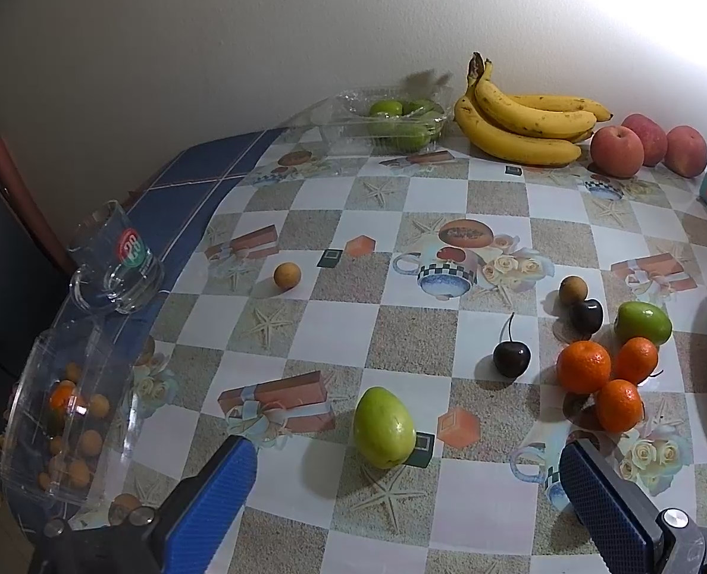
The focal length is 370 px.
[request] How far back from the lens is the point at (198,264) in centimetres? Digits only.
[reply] 41.3
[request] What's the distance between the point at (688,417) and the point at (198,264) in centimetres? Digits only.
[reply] 51.8
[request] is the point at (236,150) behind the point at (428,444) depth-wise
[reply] Yes.
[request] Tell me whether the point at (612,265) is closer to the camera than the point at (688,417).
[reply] No.
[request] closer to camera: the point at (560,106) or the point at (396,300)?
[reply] point at (396,300)
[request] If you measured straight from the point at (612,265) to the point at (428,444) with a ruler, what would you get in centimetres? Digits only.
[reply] 24.5
